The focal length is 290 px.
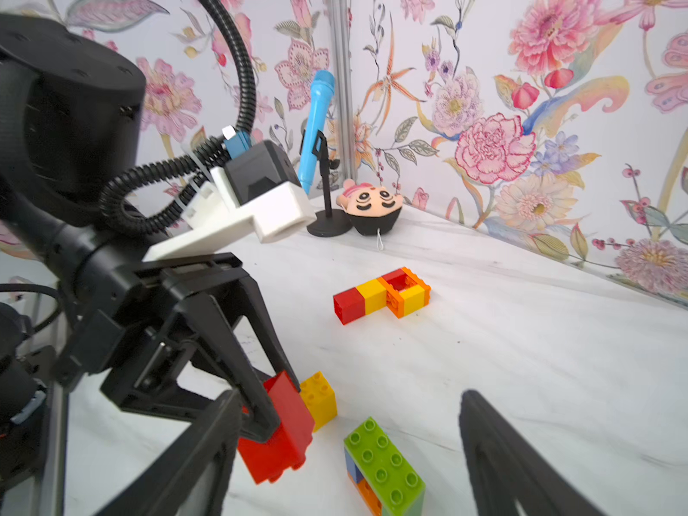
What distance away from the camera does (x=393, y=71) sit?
0.679m

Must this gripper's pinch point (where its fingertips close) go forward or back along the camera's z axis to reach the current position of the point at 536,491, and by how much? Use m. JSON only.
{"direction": "back", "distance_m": 0.031}

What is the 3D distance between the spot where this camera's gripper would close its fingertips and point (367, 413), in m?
0.260

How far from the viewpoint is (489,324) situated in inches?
16.37

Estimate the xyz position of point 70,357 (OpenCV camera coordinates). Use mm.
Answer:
(-120, 41, 130)

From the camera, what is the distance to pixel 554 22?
42.4cm

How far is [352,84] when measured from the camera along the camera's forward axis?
80.0cm

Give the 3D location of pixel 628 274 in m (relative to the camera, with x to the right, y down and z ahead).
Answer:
(0.479, 0.025, 0.476)

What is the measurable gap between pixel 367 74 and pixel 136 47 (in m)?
0.508

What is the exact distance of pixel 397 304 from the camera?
1.428 feet

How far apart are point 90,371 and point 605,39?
64.2cm

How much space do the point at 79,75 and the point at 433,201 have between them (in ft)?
2.304

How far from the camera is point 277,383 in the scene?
173 millimetres

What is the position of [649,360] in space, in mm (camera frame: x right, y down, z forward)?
(374, 116, 350)

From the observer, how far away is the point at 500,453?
77 millimetres

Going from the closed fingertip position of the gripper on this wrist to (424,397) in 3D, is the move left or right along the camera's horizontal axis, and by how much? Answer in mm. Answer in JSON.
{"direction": "right", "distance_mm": 91}

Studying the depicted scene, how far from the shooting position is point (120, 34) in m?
0.531

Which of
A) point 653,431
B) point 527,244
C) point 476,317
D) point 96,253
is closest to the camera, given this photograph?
point 96,253

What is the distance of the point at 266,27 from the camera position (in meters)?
0.677

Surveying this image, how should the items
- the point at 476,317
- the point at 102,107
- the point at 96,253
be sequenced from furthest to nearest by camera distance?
1. the point at 476,317
2. the point at 96,253
3. the point at 102,107

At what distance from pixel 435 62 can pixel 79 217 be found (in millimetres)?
660

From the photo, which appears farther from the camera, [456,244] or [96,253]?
[456,244]

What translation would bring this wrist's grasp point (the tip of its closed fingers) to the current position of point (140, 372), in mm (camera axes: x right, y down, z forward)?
(-99, 3, 44)

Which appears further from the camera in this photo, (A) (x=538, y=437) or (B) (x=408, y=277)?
(B) (x=408, y=277)

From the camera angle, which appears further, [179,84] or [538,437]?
[179,84]

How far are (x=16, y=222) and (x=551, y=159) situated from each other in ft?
2.164

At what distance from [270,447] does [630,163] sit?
0.589 m
